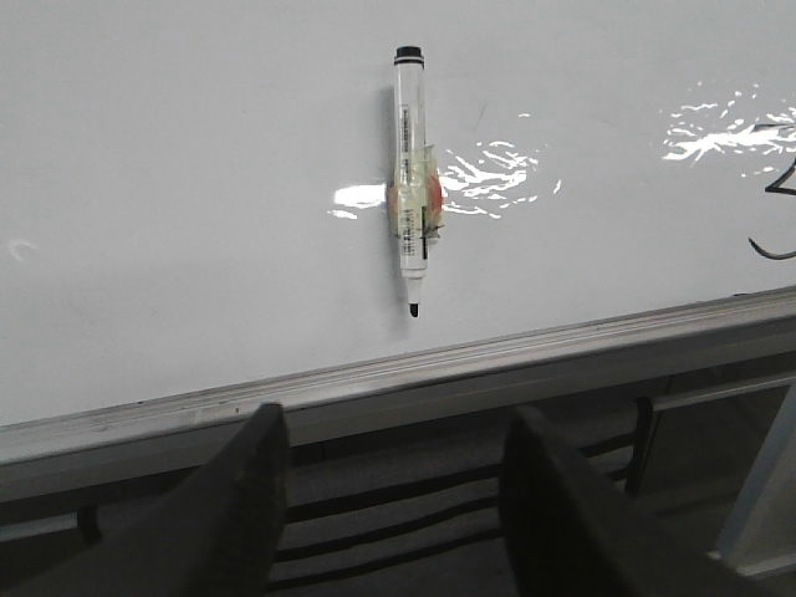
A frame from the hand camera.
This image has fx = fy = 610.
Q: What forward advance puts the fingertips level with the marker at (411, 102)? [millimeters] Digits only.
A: 220
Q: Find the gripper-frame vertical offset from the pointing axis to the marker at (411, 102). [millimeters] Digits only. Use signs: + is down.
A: -44
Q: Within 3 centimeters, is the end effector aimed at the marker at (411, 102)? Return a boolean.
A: False
